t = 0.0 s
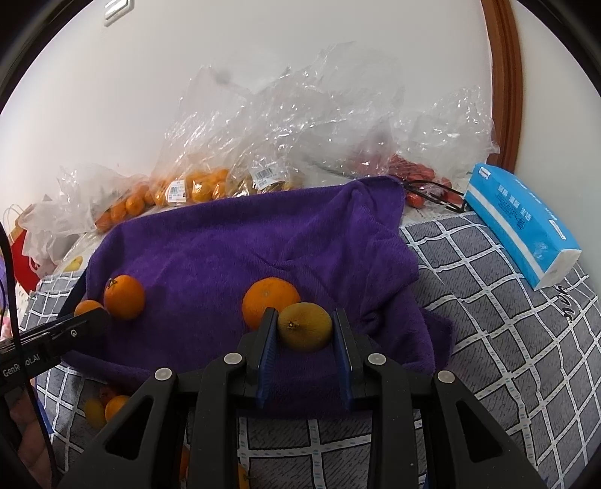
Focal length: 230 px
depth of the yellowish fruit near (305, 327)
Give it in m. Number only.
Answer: 0.097
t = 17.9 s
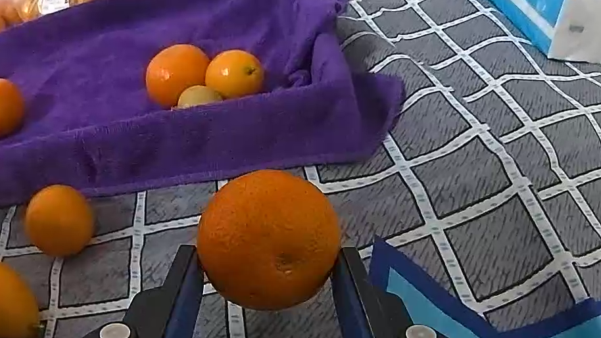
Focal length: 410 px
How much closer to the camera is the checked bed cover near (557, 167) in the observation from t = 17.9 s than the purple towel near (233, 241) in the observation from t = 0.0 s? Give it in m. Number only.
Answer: 0.074
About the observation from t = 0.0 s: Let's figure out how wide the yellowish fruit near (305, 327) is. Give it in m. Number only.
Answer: 0.024
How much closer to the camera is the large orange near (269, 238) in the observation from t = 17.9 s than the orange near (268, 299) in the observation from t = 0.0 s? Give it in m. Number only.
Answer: 0.039
